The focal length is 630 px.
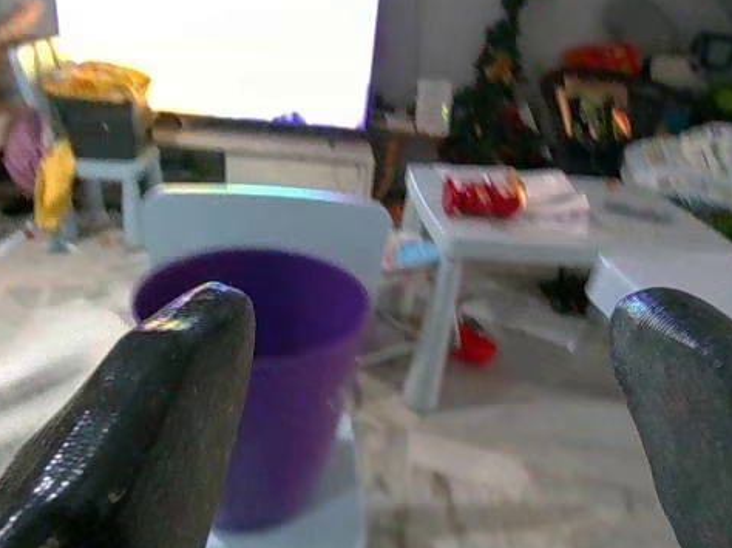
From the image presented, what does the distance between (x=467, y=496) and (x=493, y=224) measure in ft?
1.827

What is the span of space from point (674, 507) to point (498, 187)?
4.264 ft

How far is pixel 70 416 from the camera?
0.063m

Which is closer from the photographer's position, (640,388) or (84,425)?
(84,425)

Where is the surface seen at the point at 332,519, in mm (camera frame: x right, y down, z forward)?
(-44, 321, 822)

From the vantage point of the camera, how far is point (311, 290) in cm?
85.3

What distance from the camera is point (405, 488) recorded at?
1.218 metres

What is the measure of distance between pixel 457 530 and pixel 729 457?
1168 mm

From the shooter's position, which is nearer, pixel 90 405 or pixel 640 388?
pixel 90 405

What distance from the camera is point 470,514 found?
1174 millimetres

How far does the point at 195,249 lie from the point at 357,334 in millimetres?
309

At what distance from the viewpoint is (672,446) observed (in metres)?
0.084

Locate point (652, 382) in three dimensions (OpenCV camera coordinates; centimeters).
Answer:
(4.2, 1.6, 9.0)

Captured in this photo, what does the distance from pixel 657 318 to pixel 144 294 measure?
0.721m

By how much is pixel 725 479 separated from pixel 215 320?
6.5cm

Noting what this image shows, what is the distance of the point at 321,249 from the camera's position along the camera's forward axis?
0.923 meters

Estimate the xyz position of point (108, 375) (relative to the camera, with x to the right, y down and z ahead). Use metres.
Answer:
(-0.028, 0.011, 0.068)

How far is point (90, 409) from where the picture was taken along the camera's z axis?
64 millimetres

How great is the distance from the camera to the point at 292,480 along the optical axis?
2.526 feet

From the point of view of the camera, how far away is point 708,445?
7.5 cm
